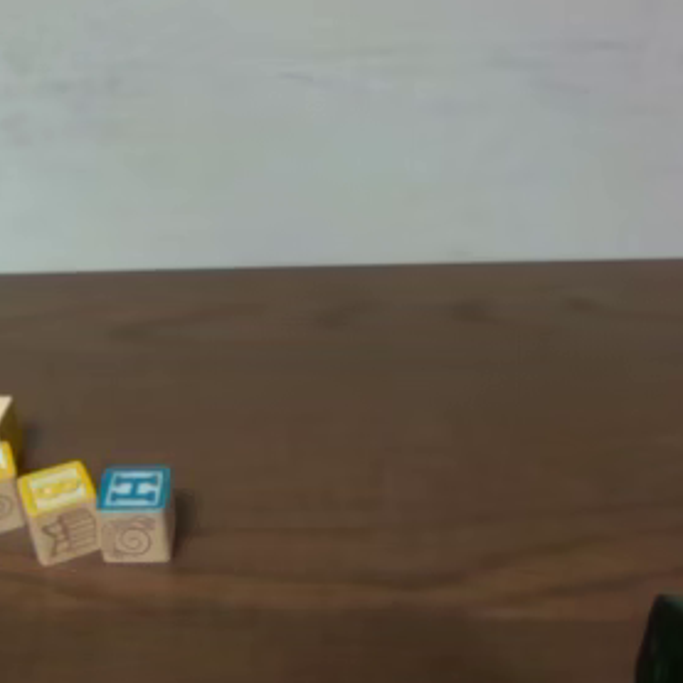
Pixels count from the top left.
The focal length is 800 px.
The wooden block at (139,486) is approximately 0.030 metres in width.
The camera sees the wooden block at (139,486) at a depth of 0.342 metres.
